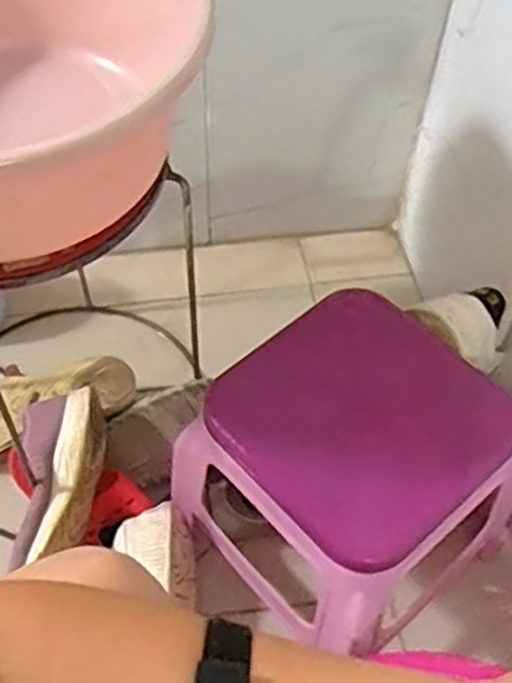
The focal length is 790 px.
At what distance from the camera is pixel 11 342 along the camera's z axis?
107.4cm

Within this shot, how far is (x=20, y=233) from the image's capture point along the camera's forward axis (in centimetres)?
54.8

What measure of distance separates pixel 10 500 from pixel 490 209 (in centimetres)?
67.1

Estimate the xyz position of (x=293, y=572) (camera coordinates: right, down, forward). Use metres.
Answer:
(0.041, 0.262, 0.918)

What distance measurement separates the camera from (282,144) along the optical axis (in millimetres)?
1066

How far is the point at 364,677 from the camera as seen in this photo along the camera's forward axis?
0.351 metres

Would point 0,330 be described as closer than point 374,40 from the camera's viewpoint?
No

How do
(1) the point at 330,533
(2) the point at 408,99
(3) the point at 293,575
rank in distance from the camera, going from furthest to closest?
1. (2) the point at 408,99
2. (3) the point at 293,575
3. (1) the point at 330,533

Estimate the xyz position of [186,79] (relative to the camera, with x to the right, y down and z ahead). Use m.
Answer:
(-0.048, -0.180, 0.534)

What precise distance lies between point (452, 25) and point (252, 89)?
245 mm

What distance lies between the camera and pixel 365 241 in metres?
1.193

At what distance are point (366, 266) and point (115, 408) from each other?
44.1cm

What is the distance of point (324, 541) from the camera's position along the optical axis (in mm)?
703

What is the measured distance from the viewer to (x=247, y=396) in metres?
0.759

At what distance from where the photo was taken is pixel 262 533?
0.949 meters

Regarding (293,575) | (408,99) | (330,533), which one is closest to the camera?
(330,533)

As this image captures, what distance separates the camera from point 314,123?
3.432 feet

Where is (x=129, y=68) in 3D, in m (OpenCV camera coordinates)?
(-0.114, -0.244, 0.694)

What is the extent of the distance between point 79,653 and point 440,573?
1.930ft

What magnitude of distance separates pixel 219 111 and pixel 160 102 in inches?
20.17

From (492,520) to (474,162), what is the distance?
1.360ft

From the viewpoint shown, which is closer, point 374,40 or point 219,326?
point 374,40

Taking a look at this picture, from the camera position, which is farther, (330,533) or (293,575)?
(293,575)
